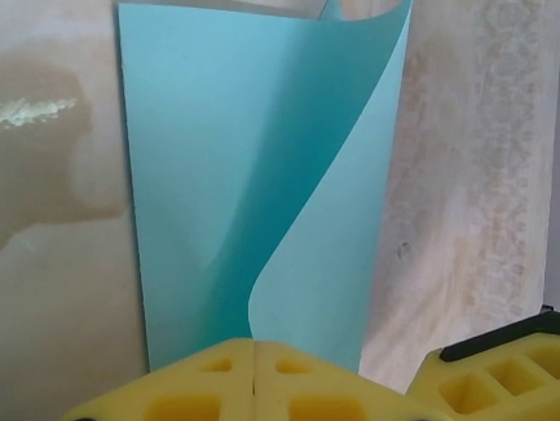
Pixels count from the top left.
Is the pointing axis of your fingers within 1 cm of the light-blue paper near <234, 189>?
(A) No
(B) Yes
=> A
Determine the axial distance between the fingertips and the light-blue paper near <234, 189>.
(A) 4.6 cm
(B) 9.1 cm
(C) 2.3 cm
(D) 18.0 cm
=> C
